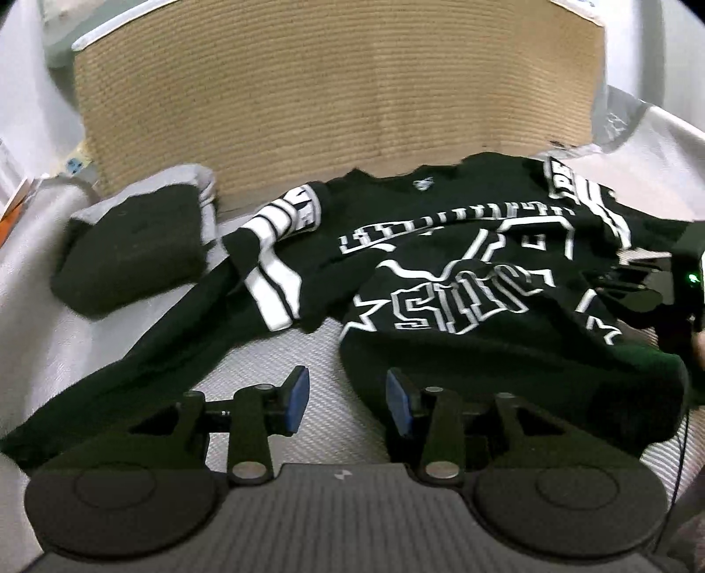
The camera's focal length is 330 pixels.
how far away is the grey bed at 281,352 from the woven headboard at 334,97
approximately 396 mm
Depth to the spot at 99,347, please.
approximately 311 mm
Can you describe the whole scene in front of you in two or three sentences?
A black long-sleeved top with white lettering, stripes and stars lies spread and rumpled on a pale grey surface, with a folded black and grey cloth to its left. A tan woven panel stands behind them. My dark gripper is in the foreground, and another dark device with a small green light is at the right edge.
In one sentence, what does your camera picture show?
It shows a black long-sleeved top with white graphics lying on a pale surface in front of a tan woven panel, with a folded dark cloth beside it.
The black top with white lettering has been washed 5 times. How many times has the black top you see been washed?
The black top has been washed 5 times.
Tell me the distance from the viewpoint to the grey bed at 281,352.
approximately 282 mm
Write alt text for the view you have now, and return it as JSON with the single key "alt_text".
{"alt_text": "Black long-sleeved top with white lettering and stripes spread on a pale grey surface beside a folded dark cloth, seen past a robot gripper."}
